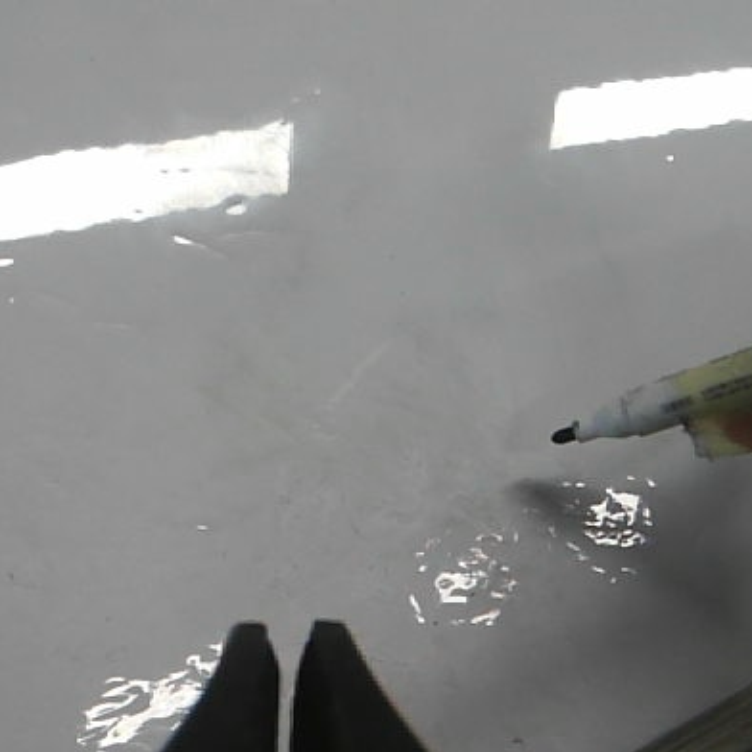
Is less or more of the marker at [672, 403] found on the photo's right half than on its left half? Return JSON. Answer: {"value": "more"}
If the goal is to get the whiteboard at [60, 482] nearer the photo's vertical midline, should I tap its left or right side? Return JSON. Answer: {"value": "left"}
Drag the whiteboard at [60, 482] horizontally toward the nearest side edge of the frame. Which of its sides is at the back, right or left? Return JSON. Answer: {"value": "right"}
